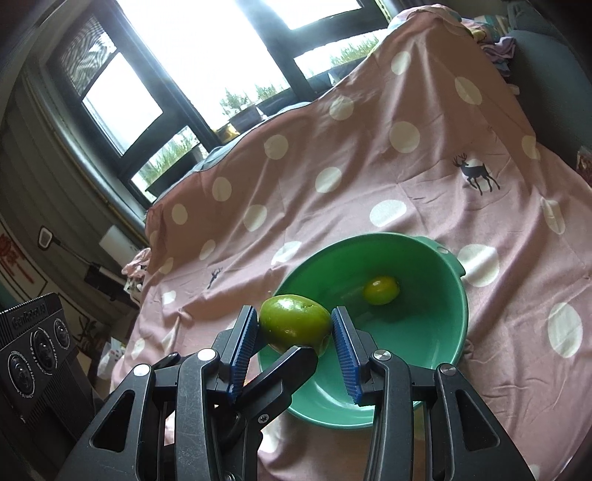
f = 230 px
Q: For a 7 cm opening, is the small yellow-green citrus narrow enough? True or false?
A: True.
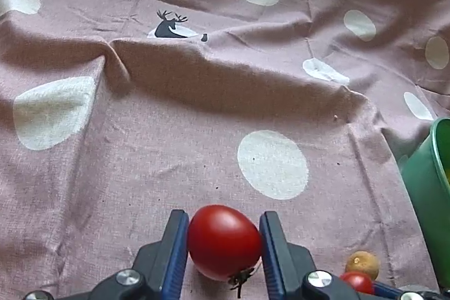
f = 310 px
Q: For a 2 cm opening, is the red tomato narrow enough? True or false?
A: False.
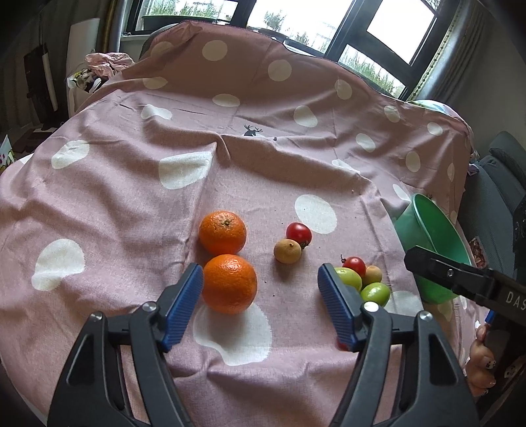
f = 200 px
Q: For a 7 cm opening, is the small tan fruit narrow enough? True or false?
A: True.
